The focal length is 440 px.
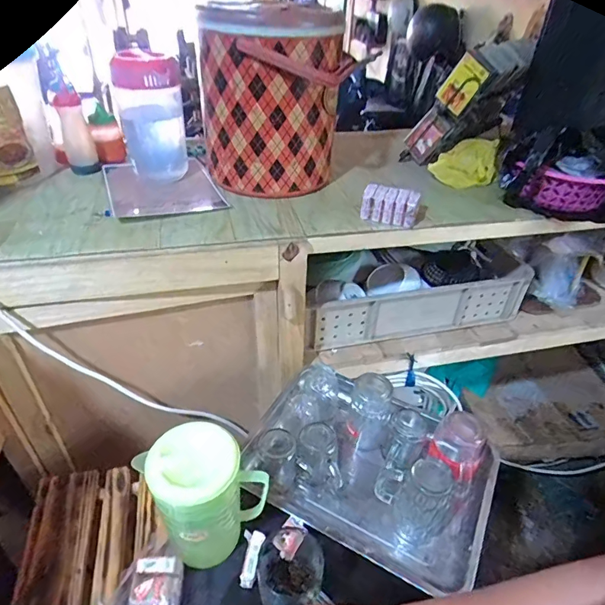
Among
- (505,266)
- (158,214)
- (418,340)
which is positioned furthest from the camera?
(505,266)

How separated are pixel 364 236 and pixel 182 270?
0.33m

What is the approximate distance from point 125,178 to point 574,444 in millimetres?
1546

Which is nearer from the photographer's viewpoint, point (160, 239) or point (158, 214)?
point (160, 239)

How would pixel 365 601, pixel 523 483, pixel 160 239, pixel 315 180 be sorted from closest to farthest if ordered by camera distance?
pixel 365 601, pixel 160 239, pixel 315 180, pixel 523 483

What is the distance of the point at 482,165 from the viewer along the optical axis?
1011mm

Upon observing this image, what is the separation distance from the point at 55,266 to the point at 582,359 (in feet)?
5.59

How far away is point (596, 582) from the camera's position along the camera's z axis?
369mm

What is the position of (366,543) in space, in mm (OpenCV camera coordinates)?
(93, 350, 637)

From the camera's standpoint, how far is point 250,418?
100.3 cm

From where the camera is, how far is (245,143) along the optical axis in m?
0.83

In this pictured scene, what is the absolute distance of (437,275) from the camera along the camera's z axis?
1086 millimetres

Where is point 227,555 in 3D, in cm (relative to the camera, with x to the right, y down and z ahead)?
(-10.4, 34.9, 60.4)

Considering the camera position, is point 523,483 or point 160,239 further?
point 523,483

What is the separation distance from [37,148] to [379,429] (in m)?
0.94

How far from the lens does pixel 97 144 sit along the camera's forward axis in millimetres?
969

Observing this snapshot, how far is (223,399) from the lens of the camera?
3.181 feet

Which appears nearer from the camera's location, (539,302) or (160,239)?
(160,239)

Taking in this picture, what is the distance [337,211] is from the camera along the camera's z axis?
850 mm

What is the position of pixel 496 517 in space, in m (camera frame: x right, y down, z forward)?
(0.645, 0.712, 1.455)

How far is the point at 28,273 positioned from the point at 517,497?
153.5 cm

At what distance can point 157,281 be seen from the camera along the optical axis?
75.7 centimetres

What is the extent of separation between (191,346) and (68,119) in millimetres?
538
